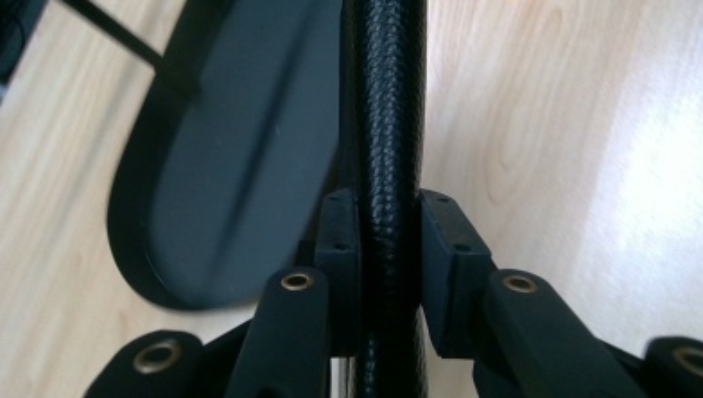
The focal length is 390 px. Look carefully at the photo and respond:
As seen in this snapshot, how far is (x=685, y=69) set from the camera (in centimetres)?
21.0

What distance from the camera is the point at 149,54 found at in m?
0.26

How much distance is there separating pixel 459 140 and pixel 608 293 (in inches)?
4.44

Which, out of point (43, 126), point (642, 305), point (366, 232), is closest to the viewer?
point (366, 232)

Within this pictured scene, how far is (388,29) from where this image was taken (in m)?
0.10

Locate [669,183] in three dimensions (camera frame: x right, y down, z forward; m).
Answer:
(0.164, -0.008, 0.200)

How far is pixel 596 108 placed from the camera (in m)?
0.22

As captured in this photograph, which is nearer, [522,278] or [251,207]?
[522,278]

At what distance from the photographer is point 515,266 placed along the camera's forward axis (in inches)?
8.36

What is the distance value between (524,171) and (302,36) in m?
0.18

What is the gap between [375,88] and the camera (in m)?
0.10

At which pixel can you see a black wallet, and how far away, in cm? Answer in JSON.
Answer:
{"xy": [386, 119], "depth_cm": 9.8}

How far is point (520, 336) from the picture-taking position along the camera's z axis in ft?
0.19

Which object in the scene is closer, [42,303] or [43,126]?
[42,303]

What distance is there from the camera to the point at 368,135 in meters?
0.10

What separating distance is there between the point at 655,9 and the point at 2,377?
1.680 feet

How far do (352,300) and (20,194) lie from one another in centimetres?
39.1

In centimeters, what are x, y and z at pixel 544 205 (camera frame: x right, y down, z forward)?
(10.6, 0.4, 21.5)
